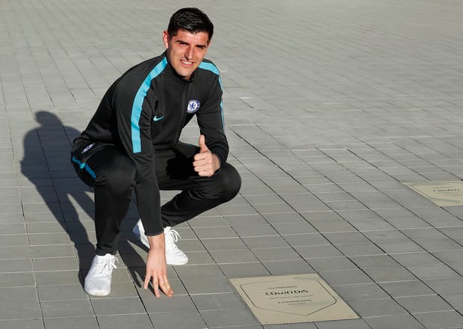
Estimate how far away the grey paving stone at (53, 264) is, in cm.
522.7
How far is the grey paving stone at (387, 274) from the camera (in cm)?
525.0
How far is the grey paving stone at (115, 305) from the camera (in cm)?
465.6
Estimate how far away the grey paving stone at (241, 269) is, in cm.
525.4
